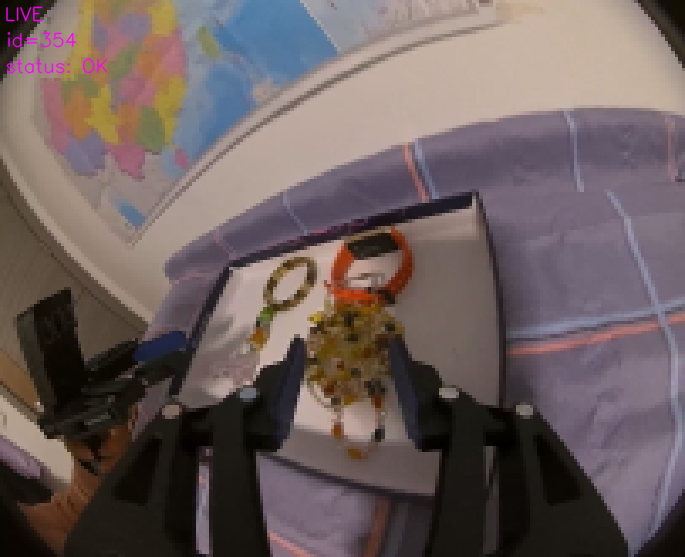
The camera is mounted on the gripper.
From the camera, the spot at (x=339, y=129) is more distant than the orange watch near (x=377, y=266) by 4 centimeters.
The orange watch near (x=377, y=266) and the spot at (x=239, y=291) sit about 19 centimeters from each other.
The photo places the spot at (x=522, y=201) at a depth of 17 centimeters.
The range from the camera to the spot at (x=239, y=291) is 32 centimeters.
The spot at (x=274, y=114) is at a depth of 25 centimeters.
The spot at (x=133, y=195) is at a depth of 41 centimeters.
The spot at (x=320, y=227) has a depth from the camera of 33 centimeters.
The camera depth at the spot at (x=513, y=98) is 17 centimeters.
